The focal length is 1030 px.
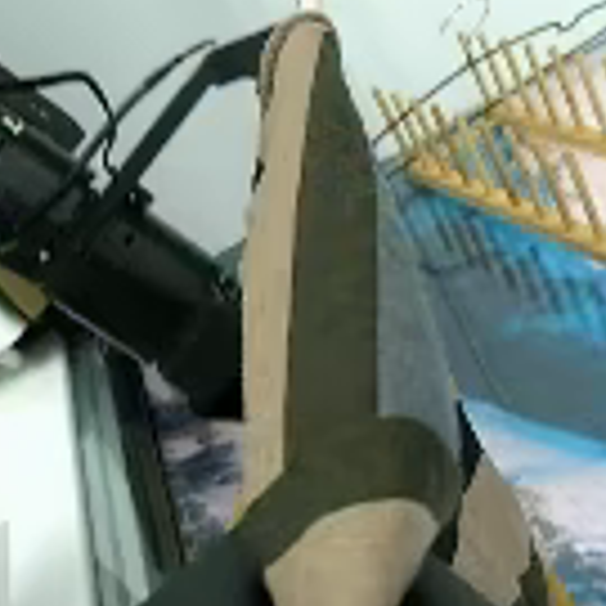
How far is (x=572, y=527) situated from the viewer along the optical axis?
576 millimetres

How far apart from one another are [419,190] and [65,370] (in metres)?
0.392

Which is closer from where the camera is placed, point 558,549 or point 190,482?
point 558,549

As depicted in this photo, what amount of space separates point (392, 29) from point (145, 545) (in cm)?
56.2

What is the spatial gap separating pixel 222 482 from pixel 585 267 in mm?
316

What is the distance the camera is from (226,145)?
3.598 ft

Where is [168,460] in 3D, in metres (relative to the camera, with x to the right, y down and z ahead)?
(-0.108, 0.126, 0.817)

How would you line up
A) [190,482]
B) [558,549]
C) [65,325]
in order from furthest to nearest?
[65,325]
[190,482]
[558,549]

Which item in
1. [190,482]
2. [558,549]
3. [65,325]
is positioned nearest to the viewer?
[558,549]

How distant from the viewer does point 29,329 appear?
108.9cm

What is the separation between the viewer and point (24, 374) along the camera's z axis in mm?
1067

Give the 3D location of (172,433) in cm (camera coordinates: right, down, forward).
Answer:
(-10.8, 10.8, 84.7)

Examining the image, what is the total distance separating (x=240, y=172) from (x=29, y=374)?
12.08 inches

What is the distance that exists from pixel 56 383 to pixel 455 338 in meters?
0.433

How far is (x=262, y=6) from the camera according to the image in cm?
100.9

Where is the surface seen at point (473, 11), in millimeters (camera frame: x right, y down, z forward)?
(166, -282, 1030)

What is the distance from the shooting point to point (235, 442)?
79.3 cm

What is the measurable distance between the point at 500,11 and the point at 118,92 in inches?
15.01

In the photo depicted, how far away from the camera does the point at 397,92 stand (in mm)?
1032

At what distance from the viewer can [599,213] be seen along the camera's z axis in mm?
825

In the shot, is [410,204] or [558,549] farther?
[410,204]

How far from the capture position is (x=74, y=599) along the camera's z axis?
2.371ft
